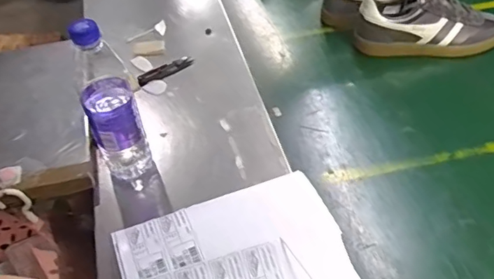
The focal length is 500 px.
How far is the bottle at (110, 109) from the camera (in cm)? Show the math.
Opposite edges: (91, 19), (121, 179)
Physical span ≈ 20.3 cm
Apparent span = √((121 - 91)² + (179 - 19)²) = 163 px
Depth = focal length · physical span / apparent span = 500 · 20.3 / 163 = 62.3 cm
